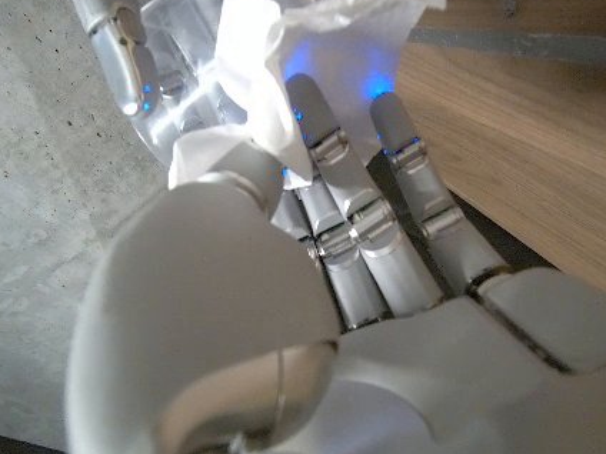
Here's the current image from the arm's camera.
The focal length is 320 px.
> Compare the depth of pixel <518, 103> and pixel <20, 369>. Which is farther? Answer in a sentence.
Of the two, pixel <518, 103> and pixel <20, 369>, the farther is pixel <20, 369>.
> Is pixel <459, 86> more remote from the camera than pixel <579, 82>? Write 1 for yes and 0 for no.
1
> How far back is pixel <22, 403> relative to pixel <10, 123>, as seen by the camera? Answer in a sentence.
Measured from the camera, pixel <22, 403> sits behind pixel <10, 123> by 36.5 cm.
